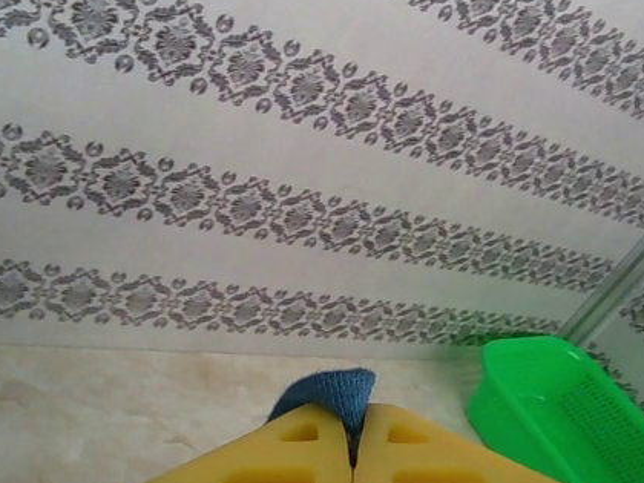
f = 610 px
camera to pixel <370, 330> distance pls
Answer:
Roughly 79.2 centimeters
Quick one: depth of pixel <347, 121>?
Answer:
Roughly 56.1 centimeters
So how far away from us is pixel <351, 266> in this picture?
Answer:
Roughly 69.8 centimeters
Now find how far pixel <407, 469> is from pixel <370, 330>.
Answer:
Roughly 72.7 centimeters
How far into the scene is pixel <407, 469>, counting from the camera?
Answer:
Roughly 7.2 centimeters
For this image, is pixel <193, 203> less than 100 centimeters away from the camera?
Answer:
Yep
